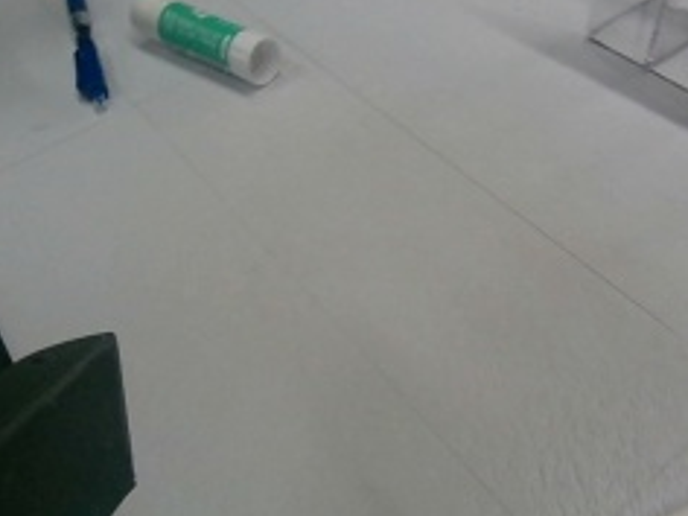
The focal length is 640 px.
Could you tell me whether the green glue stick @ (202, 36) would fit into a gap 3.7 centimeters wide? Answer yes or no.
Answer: yes
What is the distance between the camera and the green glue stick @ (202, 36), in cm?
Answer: 33 centimeters
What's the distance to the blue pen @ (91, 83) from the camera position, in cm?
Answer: 34 centimeters
